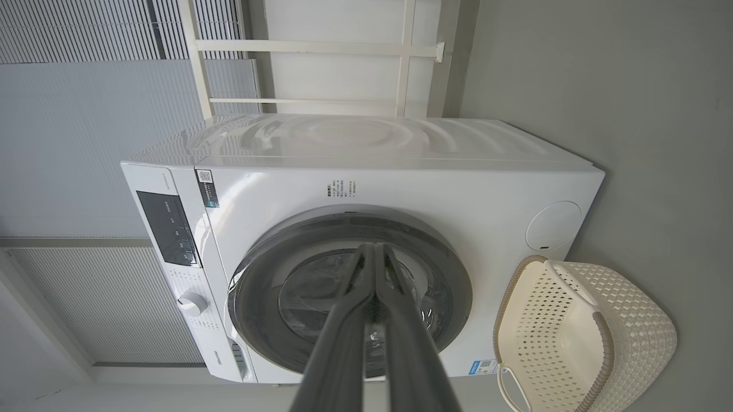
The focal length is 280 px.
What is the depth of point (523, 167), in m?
0.449
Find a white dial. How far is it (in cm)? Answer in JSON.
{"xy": [192, 302], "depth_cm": 52.9}
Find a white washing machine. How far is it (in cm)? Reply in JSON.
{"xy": [268, 190], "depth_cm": 42.9}
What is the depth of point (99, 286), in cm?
138.0
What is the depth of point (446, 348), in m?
0.659
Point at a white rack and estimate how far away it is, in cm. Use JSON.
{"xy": [405, 50], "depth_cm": 100.5}
